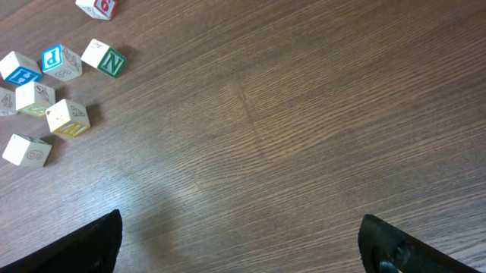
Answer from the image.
- Which side edge, left or right, could the yellow-faced cube at <68, 120> reach only after the longer sideways trip?
- right
- If the gripper must avoid moving toward the yellow-faced cube at <68, 120>, should it shift left or right in the camera image?
- right
- Which of the yellow-faced cube at <68, 120> or the top cube at <19, 68> has the larger y coordinate if y increases upward in the image?
- the top cube
